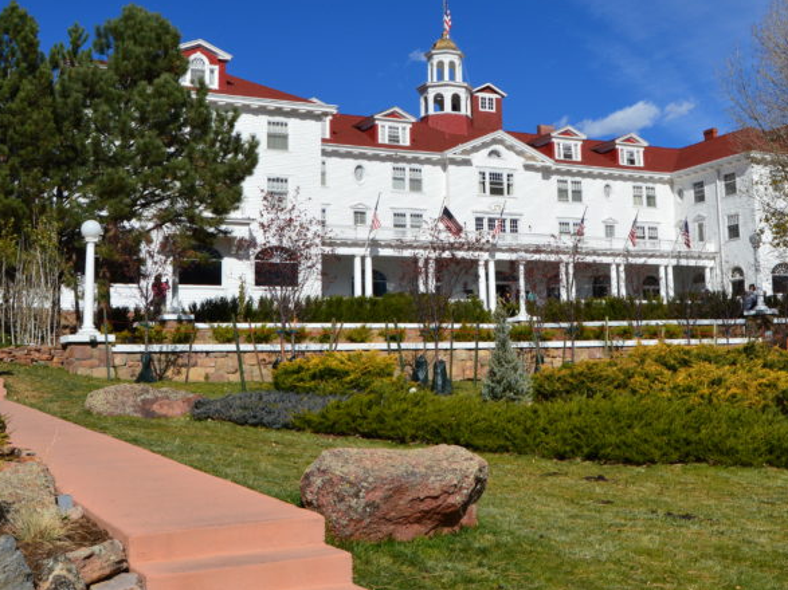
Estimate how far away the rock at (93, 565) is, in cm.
531.2
